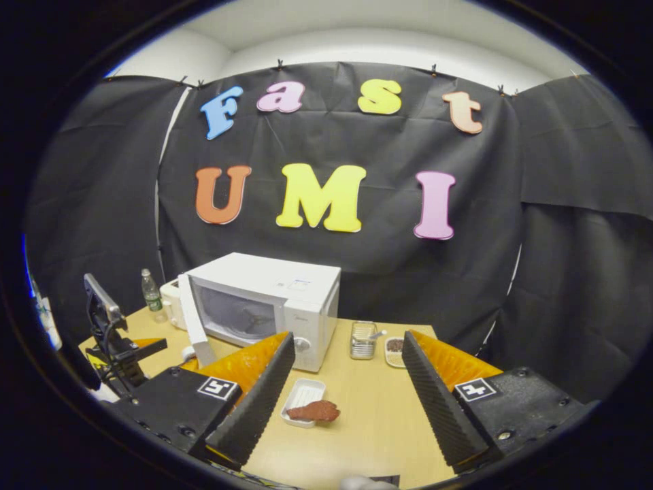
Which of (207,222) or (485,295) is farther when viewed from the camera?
(207,222)

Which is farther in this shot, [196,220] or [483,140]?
[196,220]

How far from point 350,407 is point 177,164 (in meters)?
1.412

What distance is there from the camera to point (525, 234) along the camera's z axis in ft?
2.066

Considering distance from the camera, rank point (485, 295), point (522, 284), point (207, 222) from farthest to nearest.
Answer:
point (207, 222) > point (485, 295) > point (522, 284)

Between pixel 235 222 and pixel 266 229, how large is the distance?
171mm

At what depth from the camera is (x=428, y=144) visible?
73.1 cm

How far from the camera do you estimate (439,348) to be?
0.342 feet

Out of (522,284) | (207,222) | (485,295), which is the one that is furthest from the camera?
(207,222)

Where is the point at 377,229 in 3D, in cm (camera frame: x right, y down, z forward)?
(20.5, -7.4, 85.3)

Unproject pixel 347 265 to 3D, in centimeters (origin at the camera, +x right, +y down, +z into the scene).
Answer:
(8.9, 9.8, 89.8)

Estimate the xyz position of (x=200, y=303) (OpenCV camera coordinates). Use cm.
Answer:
(-40.0, 20.3, 57.3)

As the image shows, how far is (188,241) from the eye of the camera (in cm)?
99.0

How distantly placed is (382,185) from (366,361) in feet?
2.428

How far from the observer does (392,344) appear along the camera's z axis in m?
0.649

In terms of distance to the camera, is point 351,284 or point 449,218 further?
point 351,284

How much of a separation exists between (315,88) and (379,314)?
48.98 inches

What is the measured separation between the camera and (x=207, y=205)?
962 mm

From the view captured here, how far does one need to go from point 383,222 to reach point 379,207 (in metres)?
0.074

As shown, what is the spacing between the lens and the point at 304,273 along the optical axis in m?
0.662

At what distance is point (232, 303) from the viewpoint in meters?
0.705

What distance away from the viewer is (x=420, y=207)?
0.787 meters

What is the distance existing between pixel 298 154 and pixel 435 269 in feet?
2.637
